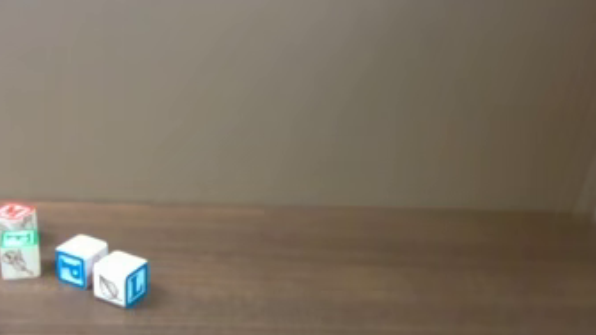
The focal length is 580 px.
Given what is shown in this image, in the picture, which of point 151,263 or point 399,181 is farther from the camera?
point 399,181

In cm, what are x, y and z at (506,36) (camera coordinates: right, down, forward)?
(21.8, -13.6, 63.1)

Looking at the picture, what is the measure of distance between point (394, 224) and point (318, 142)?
0.123m

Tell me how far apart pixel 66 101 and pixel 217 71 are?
6.02 inches

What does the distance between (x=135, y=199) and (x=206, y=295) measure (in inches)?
7.61

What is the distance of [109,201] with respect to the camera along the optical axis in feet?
1.996

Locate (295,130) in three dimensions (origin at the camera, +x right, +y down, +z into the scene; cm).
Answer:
(-0.4, -3.9, 62.2)

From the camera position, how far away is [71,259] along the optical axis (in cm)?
44.8

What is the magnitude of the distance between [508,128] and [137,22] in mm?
420

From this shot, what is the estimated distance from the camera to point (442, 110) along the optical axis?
64.8 centimetres

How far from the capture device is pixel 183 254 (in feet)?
1.710

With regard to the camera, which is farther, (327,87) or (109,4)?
(327,87)

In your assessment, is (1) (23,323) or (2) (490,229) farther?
(2) (490,229)

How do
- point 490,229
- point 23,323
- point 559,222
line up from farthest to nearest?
1. point 559,222
2. point 490,229
3. point 23,323

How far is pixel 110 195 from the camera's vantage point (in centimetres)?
60.7

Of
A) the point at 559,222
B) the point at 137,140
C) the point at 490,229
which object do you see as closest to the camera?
the point at 137,140

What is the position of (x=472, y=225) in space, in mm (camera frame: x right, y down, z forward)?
(196, 67, 660)

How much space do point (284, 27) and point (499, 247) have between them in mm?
319

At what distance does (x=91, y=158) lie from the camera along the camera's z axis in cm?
58.8

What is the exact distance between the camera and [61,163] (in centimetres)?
58.5

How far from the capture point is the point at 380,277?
0.526 metres

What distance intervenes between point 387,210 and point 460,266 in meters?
0.132

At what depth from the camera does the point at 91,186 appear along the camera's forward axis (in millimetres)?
600
